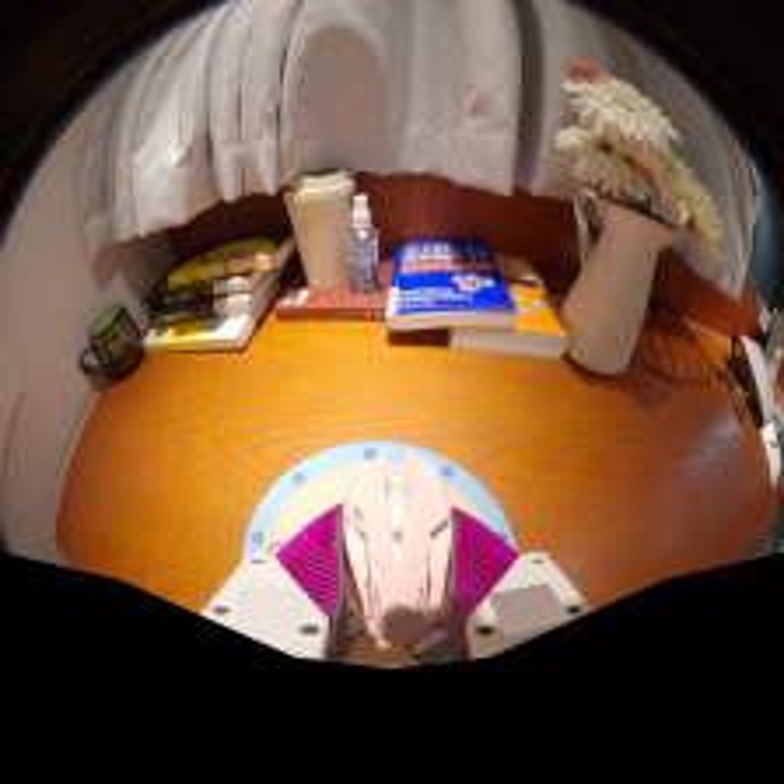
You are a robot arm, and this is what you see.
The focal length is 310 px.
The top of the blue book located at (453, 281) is 6.1 cm above the table.
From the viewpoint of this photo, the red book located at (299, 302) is 39.4 cm away.
